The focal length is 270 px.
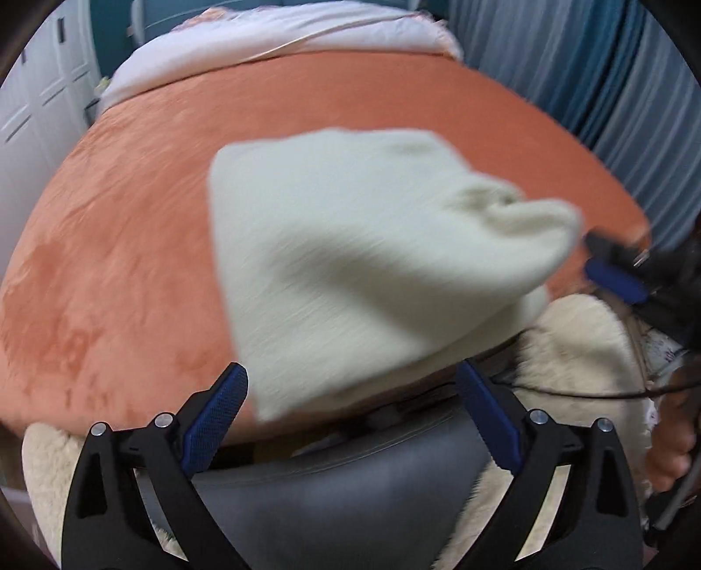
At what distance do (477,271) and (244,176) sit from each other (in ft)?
0.624

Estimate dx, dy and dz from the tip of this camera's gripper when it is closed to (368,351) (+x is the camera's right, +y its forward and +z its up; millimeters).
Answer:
(10, 17, -2)

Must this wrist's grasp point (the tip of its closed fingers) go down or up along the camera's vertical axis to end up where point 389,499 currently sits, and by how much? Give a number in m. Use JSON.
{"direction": "down", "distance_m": 0.138}

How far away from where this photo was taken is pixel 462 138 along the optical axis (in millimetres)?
406

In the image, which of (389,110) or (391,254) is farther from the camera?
(389,110)

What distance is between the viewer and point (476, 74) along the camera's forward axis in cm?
86.0

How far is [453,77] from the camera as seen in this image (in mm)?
706

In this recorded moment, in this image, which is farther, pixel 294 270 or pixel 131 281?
pixel 131 281

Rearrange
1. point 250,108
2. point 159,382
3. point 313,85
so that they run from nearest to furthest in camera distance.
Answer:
point 159,382 < point 250,108 < point 313,85

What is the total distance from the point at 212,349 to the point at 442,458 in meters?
0.214

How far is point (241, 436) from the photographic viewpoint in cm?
17.8

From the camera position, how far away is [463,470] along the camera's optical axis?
0.585 feet

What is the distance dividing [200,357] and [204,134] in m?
0.388

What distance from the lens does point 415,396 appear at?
0.716 ft

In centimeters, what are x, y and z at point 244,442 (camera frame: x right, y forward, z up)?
(-8.9, 18.5, -13.0)

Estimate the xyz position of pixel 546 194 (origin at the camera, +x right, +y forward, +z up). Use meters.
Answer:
(0.340, 0.358, 0.158)

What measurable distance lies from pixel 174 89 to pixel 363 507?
3.495ft

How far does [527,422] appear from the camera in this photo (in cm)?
6.0

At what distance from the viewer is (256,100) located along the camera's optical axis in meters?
0.441

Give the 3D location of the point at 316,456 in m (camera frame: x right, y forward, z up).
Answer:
(-0.028, 0.193, -0.143)

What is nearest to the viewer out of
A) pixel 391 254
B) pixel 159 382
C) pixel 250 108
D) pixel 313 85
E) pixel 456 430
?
pixel 391 254

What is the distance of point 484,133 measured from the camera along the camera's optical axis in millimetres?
441

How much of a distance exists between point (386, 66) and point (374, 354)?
92.8 cm

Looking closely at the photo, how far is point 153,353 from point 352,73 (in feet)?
2.549

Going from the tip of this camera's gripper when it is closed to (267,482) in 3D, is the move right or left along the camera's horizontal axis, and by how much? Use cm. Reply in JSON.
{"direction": "left", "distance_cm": 6.7}

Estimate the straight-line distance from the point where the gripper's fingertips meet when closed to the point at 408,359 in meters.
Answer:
0.040
